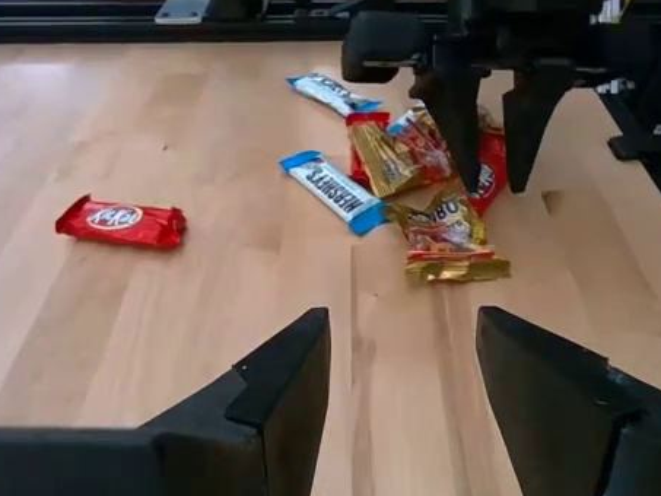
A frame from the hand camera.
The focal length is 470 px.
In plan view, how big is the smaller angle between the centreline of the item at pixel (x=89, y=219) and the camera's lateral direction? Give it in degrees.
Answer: Around 11°.
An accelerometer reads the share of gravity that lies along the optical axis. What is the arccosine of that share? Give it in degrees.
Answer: Around 42°.
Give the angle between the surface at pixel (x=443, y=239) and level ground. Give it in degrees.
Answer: Around 6°.
